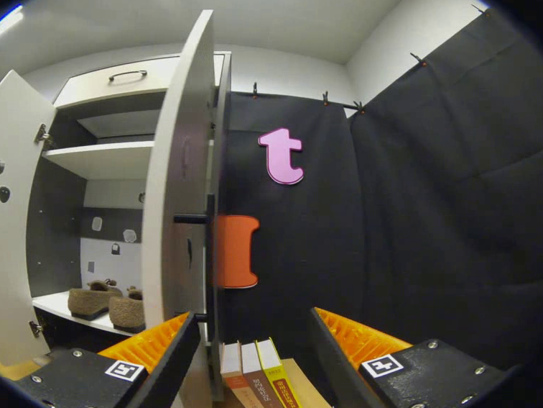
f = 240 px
Measured from the camera, point column 235, row 147 is 92 cm away.
Comparing point column 367, row 55 with point column 144, row 142, the nearer to the camera is point column 144, row 142.
Going straight from point column 414, row 165 to point column 144, row 142 covers 85 cm.
The camera is separated from point column 376, row 298 by 76 cm.
